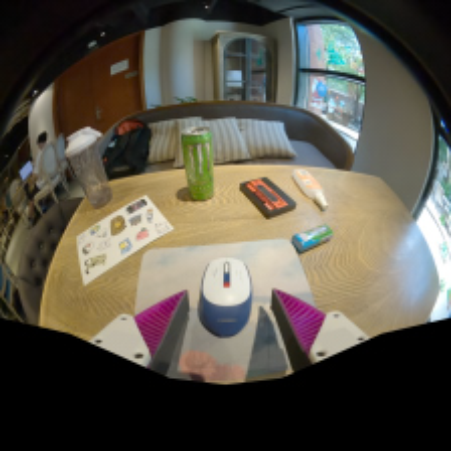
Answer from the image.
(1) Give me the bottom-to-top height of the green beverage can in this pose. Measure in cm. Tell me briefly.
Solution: The green beverage can rises 15.1 cm from the tabletop.
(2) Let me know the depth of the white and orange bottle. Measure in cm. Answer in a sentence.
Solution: The range from the camera to the white and orange bottle is 41.3 cm.
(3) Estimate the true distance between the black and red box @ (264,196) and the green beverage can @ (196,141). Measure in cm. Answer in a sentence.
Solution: From the black and red box @ (264,196) to the green beverage can @ (196,141) it is 18.0 cm.
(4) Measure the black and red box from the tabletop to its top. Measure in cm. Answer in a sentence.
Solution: The black and red box rises 1.7 cm from the tabletop.
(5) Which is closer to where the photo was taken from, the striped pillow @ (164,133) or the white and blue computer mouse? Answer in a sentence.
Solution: Looking at the striped pillow @ (164,133) and the white and blue computer mouse, the camera sits closer to the white and blue computer mouse.
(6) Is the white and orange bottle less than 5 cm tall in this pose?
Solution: Yes
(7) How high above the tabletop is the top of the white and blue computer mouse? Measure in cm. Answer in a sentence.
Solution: The top of the white and blue computer mouse is 4.4 cm above the tabletop.
